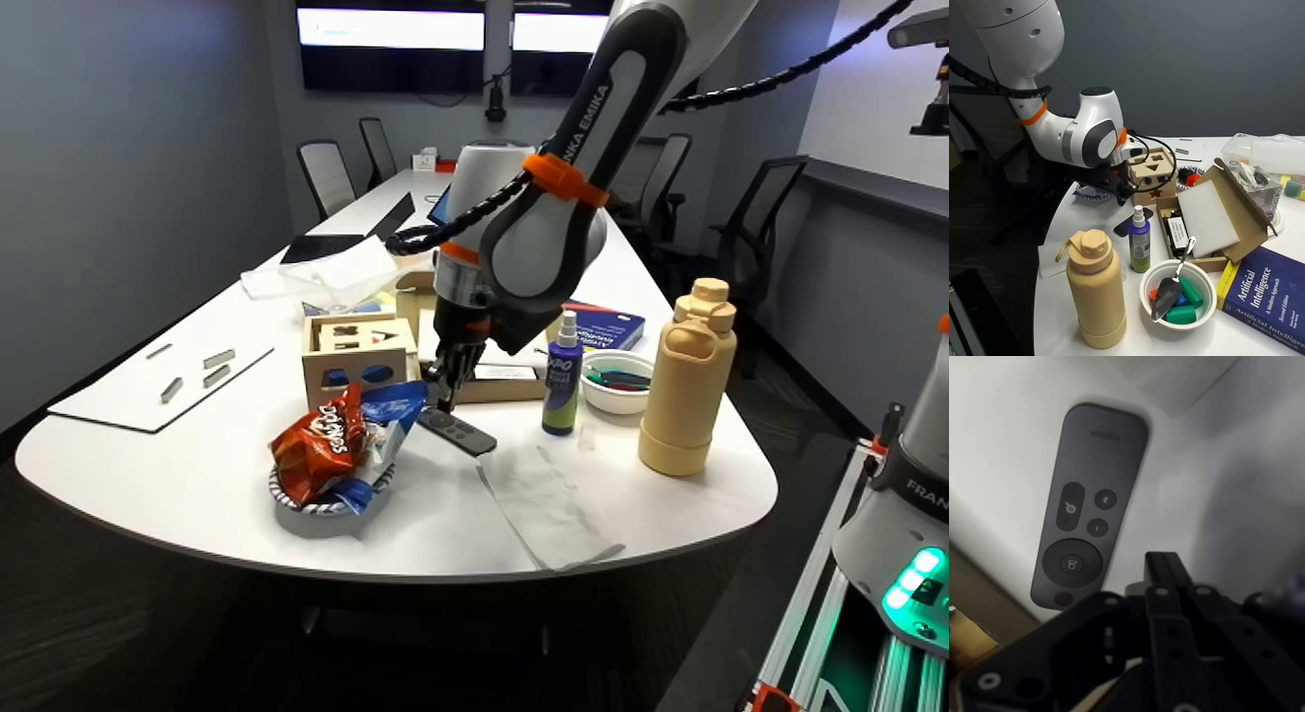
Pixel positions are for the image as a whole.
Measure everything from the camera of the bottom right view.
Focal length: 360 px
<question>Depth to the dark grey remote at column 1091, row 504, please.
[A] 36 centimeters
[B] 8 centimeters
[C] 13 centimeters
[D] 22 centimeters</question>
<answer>D</answer>
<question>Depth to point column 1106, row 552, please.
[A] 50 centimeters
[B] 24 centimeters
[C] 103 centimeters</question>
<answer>B</answer>
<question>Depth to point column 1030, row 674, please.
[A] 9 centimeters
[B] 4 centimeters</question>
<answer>A</answer>
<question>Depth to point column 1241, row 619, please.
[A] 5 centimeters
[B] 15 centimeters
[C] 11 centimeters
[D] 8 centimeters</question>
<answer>C</answer>
